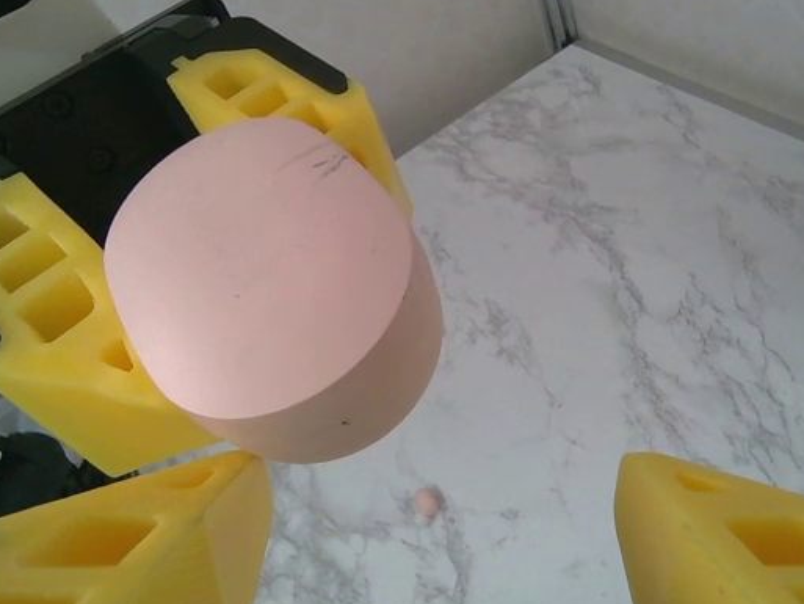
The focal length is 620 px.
(1) To spot the case @ (276, 286) near the end of an edge-to-edge sweep of the photo, should the sweep begin at the right or left edge?
a) left b) right
Solution: b
(2) Suppose I mirror this picture across its horizontal axis. Would the case @ (276, 286) then appear on the left or right?
a) left b) right
Solution: a
